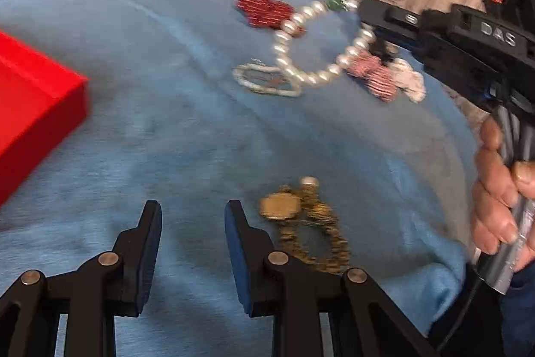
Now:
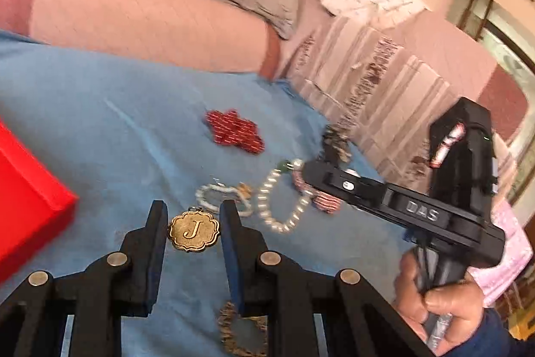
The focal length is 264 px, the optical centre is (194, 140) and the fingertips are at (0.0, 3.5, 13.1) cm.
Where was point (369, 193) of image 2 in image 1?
[437, 22]
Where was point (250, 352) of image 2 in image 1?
[315, 259]
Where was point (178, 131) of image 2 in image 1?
[208, 20]
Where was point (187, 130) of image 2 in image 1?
[219, 18]
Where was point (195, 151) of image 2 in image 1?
[228, 34]
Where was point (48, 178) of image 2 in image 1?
[58, 72]
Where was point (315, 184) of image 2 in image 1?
[376, 27]
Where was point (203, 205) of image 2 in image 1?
[242, 84]
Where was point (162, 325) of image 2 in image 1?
[201, 225]
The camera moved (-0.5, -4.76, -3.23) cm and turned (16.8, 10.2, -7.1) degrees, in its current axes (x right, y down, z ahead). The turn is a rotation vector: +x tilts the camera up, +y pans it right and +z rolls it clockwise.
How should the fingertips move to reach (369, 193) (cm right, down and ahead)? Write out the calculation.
Same point in image 1: (437, 22)
Lens distortion: too large to triangulate
Depth by eye: about 14.2 cm
Right of the camera: about 11.5 cm
Down from the camera: about 3.5 cm
From the fingertips = (right, down, depth) - fingertips = (11.5, 3.5, 14.2) - (0.0, 3.5, 13.1) = (11.5, 0.0, 1.1) cm
Is that point where the fingertips would close? no
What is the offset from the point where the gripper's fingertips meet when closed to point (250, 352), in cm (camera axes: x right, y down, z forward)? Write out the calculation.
Same point in image 1: (315, 259)
Lens distortion: too large to triangulate
Depth by eye: about 15.5 cm
Right of the camera: about 4.5 cm
Down from the camera: about 16.8 cm
From the fingertips = (right, down, depth) - fingertips = (4.5, 16.8, 15.5) - (0.0, 3.5, 13.1) = (4.5, 13.3, 2.4) cm
Is that point where the fingertips would close? no
